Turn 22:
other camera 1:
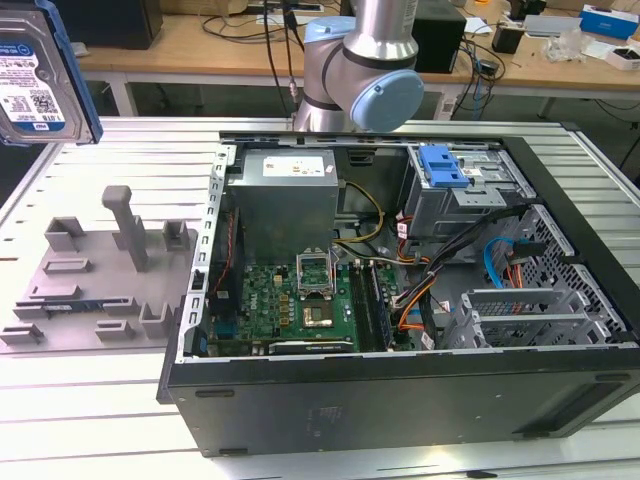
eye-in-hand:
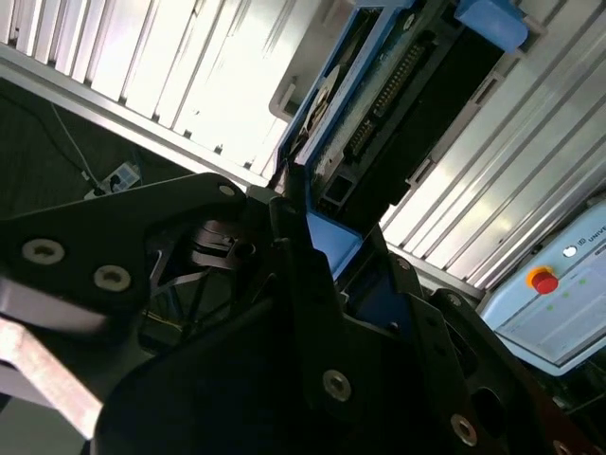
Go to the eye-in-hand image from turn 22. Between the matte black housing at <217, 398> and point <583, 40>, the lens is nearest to the matte black housing at <217, 398>.
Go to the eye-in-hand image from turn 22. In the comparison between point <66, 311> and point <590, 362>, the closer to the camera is point <66, 311>.
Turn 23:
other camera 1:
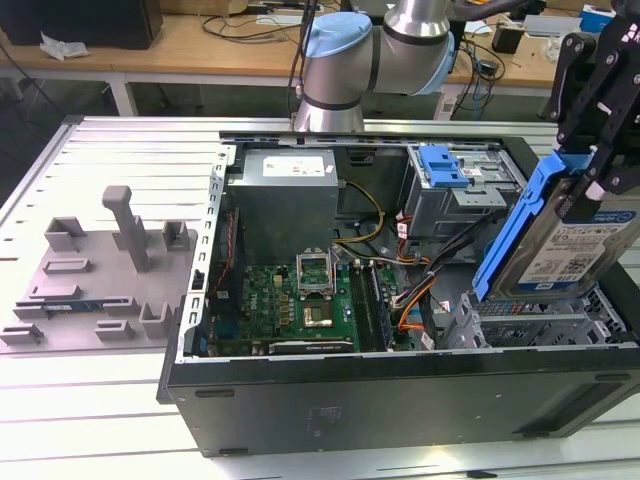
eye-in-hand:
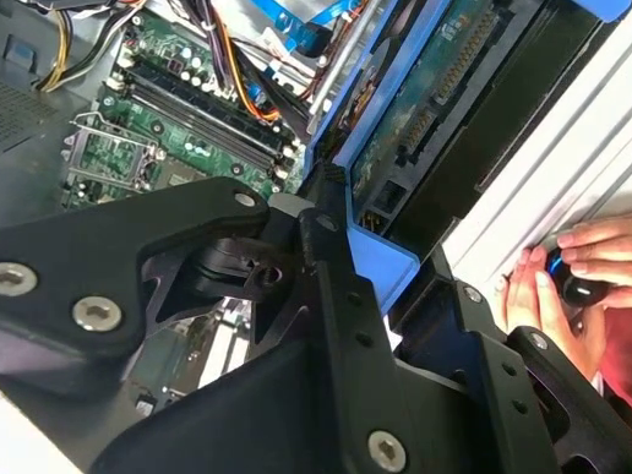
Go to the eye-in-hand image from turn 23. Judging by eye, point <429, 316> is 0.126 m from the camera.
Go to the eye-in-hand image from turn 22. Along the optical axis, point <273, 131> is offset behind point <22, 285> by 0.391 m.
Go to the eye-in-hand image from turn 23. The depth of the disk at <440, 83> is 0.115 m.
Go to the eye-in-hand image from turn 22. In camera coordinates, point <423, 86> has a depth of 0.108 m.
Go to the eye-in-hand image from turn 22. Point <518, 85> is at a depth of 0.421 m.
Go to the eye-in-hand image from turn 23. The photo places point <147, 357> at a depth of 0.440 m.
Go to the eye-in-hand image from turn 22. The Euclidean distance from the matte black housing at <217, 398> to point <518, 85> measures 0.481 m.
